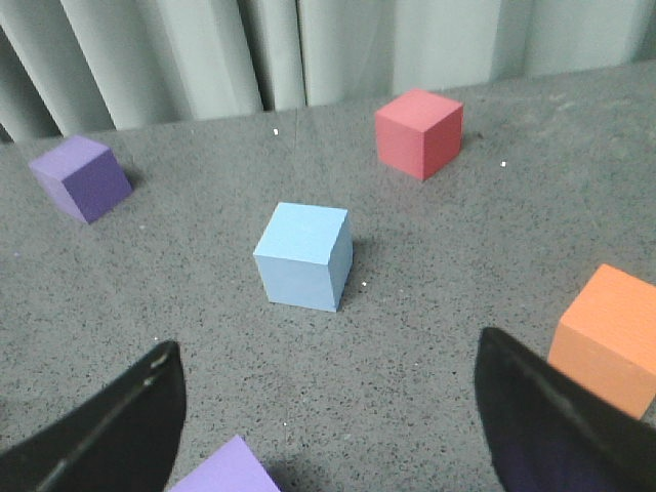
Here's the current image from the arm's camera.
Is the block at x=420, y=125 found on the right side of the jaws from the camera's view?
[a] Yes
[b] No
a
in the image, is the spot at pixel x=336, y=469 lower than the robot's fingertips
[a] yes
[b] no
a
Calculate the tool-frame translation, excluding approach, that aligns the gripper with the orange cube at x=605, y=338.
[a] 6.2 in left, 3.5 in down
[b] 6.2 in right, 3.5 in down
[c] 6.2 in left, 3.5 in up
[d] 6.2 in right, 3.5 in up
b
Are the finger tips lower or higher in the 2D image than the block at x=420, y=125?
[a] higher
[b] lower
b
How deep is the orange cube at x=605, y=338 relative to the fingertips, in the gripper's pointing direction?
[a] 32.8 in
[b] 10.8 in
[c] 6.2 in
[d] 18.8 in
c
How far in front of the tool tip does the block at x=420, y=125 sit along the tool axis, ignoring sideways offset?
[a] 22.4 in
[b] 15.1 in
b
